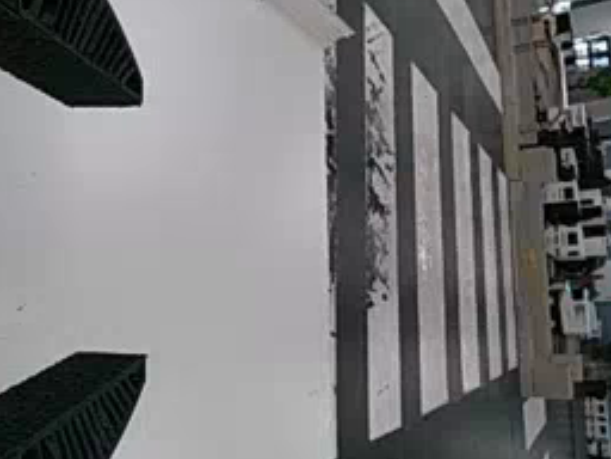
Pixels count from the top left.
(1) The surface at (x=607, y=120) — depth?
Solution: 45.4 ft
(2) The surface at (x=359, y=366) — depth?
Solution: 7.8 ft
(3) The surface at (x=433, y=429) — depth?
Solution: 10.4 ft
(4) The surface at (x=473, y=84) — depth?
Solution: 16.5 ft
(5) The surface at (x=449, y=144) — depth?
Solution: 13.3 ft
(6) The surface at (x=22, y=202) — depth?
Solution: 1.1 ft
